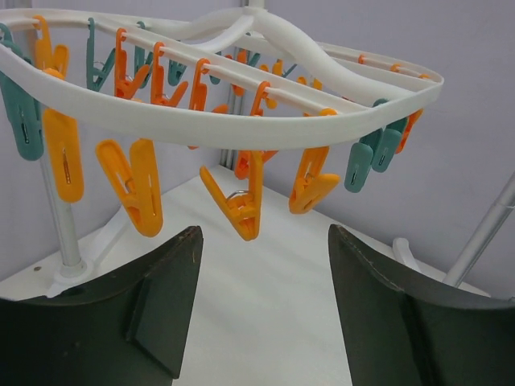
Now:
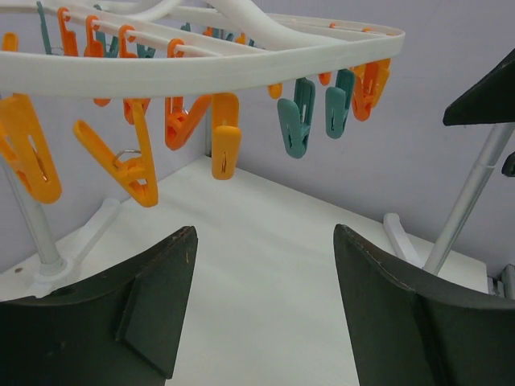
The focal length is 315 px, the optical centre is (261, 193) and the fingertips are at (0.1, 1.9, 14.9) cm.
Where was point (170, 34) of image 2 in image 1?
[245, 70]
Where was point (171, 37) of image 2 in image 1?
[252, 76]
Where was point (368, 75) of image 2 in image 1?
[414, 114]
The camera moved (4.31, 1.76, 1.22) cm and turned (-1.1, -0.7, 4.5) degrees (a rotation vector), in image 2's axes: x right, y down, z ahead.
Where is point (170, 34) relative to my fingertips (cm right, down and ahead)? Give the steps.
In image 1: (245, 70)
Lens distortion: small
Without the rotation = (245, 70) rotated by (1.1, 0.7, -4.5) degrees = (239, 65)
Parallax in x = 239 - 170 = 69 px
Pixels from centre = 239 - 261 = -22 px
Depth = (focal length × move right - pixels from centre × move ahead) / parallax = (315 × 4.31 - (-22) × 1.22) / 69 = (1357.65 - (-26.84)) / 69 = 1384.49 / 69 = 20.1 cm
Right of the camera ≈ -5.9 cm
Down from the camera ≈ -10.3 cm
From the fingertips = (right, down, depth) - fingertips = (-5.9, -10.3, 20.1) - (0.1, 1.9, 14.9) = (-6.0, -12.2, 5.2) cm
Would closing now pinch that exact spot? no
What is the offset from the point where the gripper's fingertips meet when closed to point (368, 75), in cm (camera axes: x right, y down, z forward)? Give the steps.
In image 1: (414, 114)
Lens distortion: small
Without the rotation = (414, 114) rotated by (1.1, 0.7, -4.5) degrees = (413, 95)
Parallax in x = 413 - 368 = 45 px
Pixels from centre = 413 - 261 = 152 px
Depth = (focal length × move right - pixels from centre × move ahead) / parallax = (315 × 4.31 - 152 × 1.22) / 45 = (1357.65 - 185.44) / 45 = 1172.21 / 45 = 26.0 cm
Right of the camera = (x - centre x) × depth / focal length = (368 - 261) × 26.0 / 315 = 8.8 cm
Down from the camera = (y - centre y) × depth / focal length = (75 - 193) × 26.0 / 315 = -9.7 cm
From the fingertips = (right, down, depth) - fingertips = (8.8, -9.7, 26.0) - (0.1, 1.9, 14.9) = (8.7, -11.6, 11.1) cm
Would closing now pinch that exact spot? no
